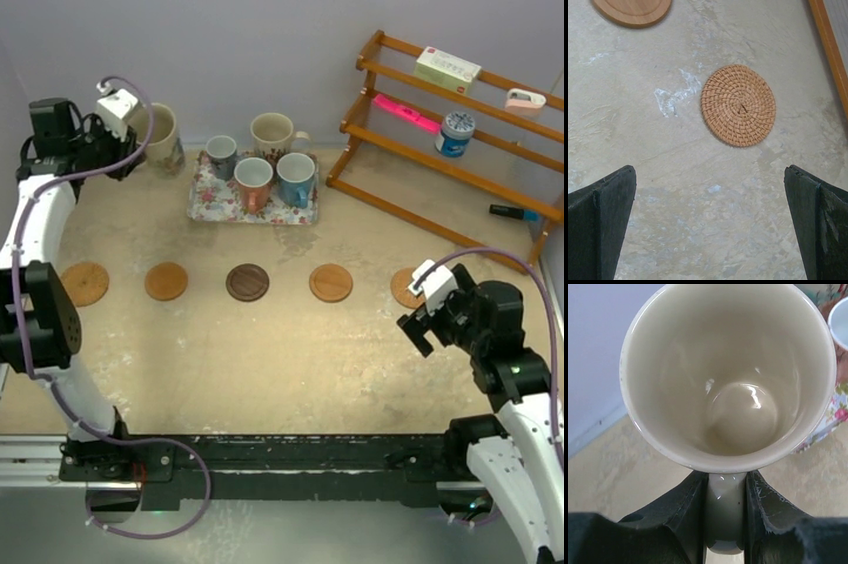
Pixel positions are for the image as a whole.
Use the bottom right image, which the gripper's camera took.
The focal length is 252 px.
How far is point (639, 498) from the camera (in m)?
0.373
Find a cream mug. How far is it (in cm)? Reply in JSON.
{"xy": [728, 371], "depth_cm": 16.7}
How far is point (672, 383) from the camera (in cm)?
13.9
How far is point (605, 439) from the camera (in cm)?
40.9
